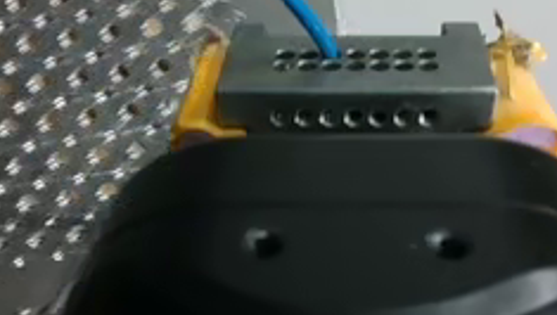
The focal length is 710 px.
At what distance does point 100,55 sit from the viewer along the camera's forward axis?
0.362 m

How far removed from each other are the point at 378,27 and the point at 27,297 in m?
0.234

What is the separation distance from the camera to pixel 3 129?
14.59 inches

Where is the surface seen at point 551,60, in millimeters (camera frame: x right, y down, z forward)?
(146, -52, 372)

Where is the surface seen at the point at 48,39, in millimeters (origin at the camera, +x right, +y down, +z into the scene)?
(-112, -58, 358)

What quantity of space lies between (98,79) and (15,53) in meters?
0.041

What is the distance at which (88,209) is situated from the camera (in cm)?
37.9

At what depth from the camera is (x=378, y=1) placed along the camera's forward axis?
361 millimetres

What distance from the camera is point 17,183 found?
375 mm

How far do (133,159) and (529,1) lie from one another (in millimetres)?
222

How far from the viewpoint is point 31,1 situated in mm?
354

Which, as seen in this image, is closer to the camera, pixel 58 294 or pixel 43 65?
pixel 43 65

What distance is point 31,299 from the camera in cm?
39.0

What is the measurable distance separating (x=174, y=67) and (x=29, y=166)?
0.295 feet

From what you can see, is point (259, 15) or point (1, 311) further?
point (1, 311)

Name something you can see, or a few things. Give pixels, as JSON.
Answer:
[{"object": "connector", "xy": [356, 88]}]

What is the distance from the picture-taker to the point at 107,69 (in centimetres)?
36.2
